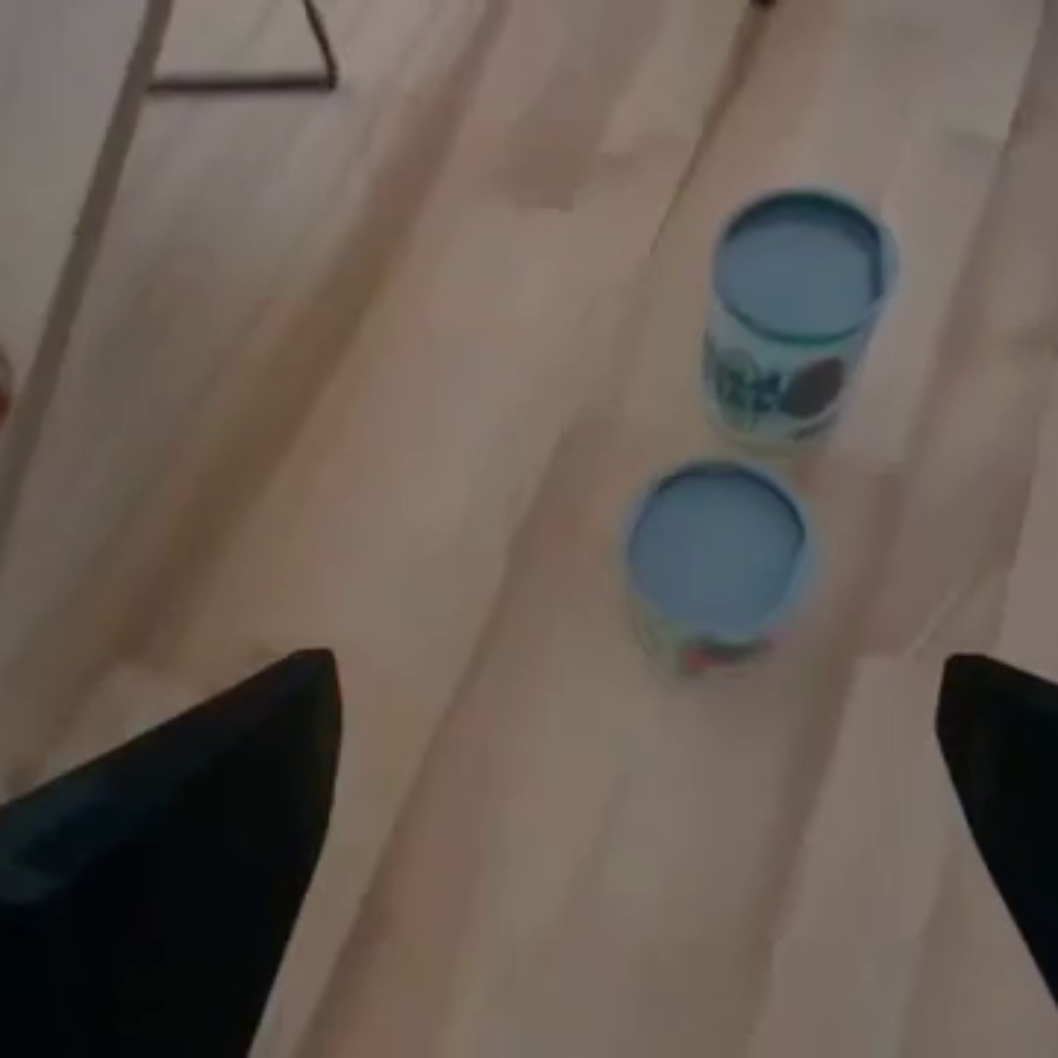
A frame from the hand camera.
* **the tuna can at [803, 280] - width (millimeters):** 58
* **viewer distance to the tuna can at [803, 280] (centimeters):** 33.5
